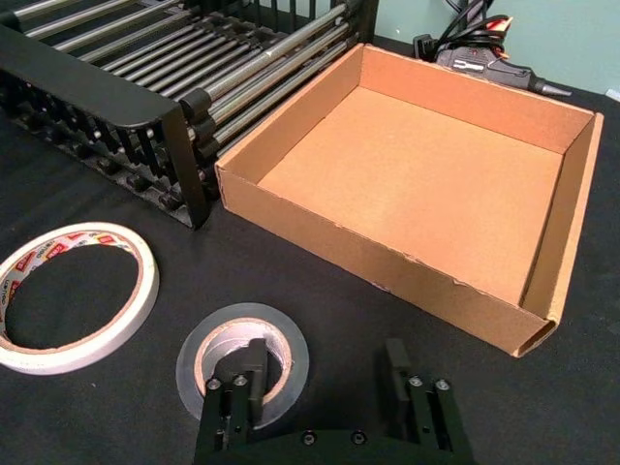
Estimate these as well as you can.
<question>From where this photo was taken, how far away is the brown box?</question>
<answer>around 28.5 cm</answer>
<question>How far back from the lens is the white tape seen at (82, 353)?</question>
<answer>around 18.6 cm</answer>
<question>What would you say the width of the brown box is?</question>
<answer>around 20.3 cm</answer>
<question>Please estimate how far the white tape seen at (82, 353) lies from the brown box seen at (436, 181).</question>
<answer>around 24.9 cm</answer>
